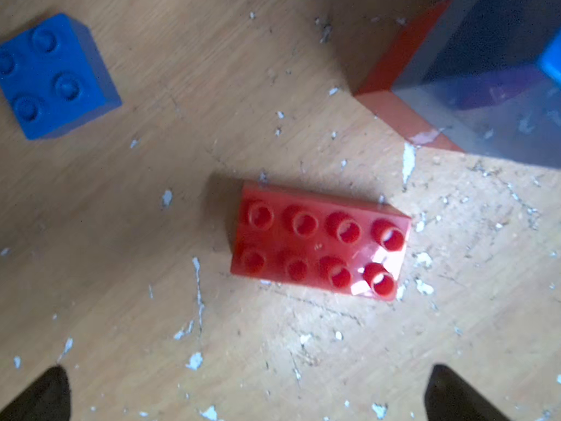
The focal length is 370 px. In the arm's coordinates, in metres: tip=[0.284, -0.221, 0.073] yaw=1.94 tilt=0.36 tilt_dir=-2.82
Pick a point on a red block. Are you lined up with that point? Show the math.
Red block: at (312, 240)
Spot straight below the gripper: (231, 278)
Error right in the image ~ 0.030 m
Error up in the image ~ 0.023 m
Image right, in the arm's axes = (cos(yaw), sin(yaw)) = (cos(1.94), sin(1.94)) = (-0.361, 0.933)
Image up, in the arm's axes = (-sin(yaw), cos(yaw)) = (-0.933, -0.361)
Move = error right * image right + error up * image up = 0.030 * (-0.361, 0.933) + 0.023 * (-0.933, -0.361) = (-0.032, 0.020) m
New position = tip + move = (0.284, -0.221) + (-0.032, 0.020) = (0.252, -0.201) m
Length of the move = sqrt((-0.032)**2 + 0.020**2) = 0.038 m
Lined up (within 0.02 m)? 0.038 >= 0.02, so no
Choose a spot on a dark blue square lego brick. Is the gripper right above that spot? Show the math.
Dark blue square lego brick: at (50, 71)
Spot straight below the gripper: (231, 278)
Error right in the image ~ -0.062 m
Error up in the image ~ 0.080 m
Image right, in the arm's axes = (cos(yaw), sin(yaw)) = (cos(1.94), sin(1.94)) = (-0.361, 0.933)
Image up, in the arm's axes = (-sin(yaw), cos(yaw)) = (-0.933, -0.361)
Move = error right * image right + error up * image up = -0.062 * (-0.361, 0.933) + 0.080 * (-0.933, -0.361) = (-0.052, -0.087) m
New position = tip + move = (0.284, -0.221) + (-0.052, -0.087) = (0.232, -0.308) m
Length of the move = sqrt((-0.052)**2 + (-0.087)**2) = 0.101 m
Lined up (within 0.02 m)? 0.101 >= 0.02, so no
